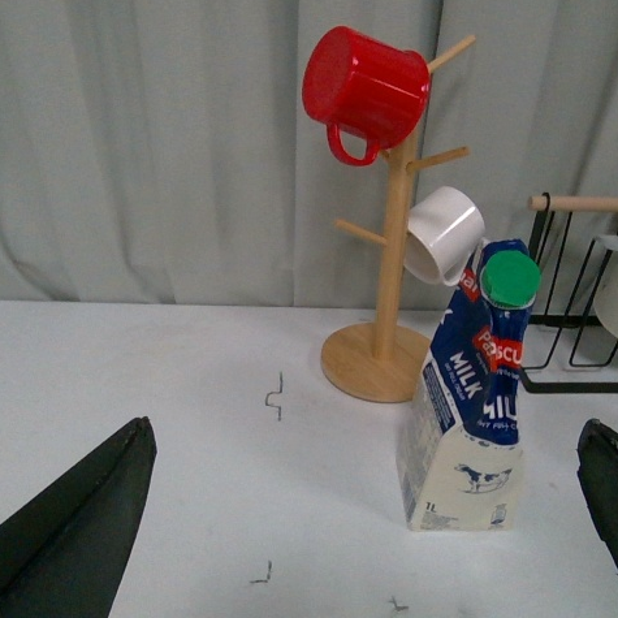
What gripper opening do I need for the round green cap?
A. 1 inch
B. 2 inches
Answer: A
Work out how far the round green cap is from the camera's viewpoint.
A. 11 inches
B. 6 inches
Answer: A
